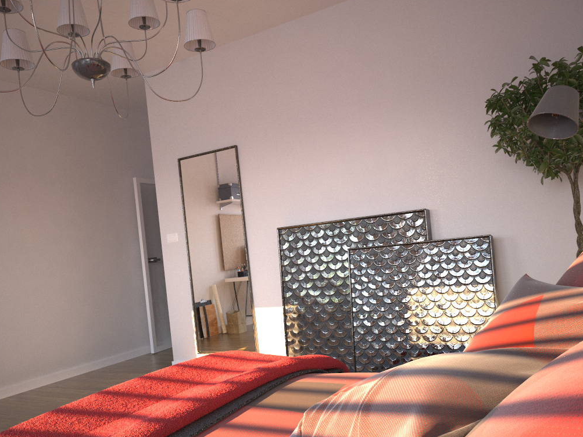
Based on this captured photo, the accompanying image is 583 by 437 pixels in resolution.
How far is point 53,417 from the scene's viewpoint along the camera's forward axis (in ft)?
4.92

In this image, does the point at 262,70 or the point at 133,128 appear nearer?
the point at 262,70

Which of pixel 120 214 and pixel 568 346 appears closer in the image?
pixel 568 346

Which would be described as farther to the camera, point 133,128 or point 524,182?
point 133,128

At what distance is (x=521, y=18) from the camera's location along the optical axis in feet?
11.3

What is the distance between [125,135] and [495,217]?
4387mm

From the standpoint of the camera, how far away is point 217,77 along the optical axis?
4.69 metres

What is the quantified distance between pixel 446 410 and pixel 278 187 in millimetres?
3706

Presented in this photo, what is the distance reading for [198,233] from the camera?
4795 mm

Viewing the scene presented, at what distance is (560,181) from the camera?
10.9ft

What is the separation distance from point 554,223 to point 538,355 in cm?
262

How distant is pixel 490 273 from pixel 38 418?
2.78m

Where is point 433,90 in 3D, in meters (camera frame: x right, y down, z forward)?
(1.01, -0.91, 3.73)

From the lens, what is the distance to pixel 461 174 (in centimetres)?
363

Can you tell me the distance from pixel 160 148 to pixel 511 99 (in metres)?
3.23

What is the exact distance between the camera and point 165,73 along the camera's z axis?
5.00 metres

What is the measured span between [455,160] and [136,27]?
224 centimetres

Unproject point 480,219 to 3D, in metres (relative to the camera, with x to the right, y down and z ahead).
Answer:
(1.31, 0.01, 3.57)

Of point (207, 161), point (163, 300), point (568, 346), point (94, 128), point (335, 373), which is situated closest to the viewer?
point (568, 346)

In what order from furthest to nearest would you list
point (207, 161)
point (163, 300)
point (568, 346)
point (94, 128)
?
point (163, 300)
point (94, 128)
point (207, 161)
point (568, 346)

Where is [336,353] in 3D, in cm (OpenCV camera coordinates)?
(35, 105, 395)

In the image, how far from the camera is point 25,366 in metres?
4.71

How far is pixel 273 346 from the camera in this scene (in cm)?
440
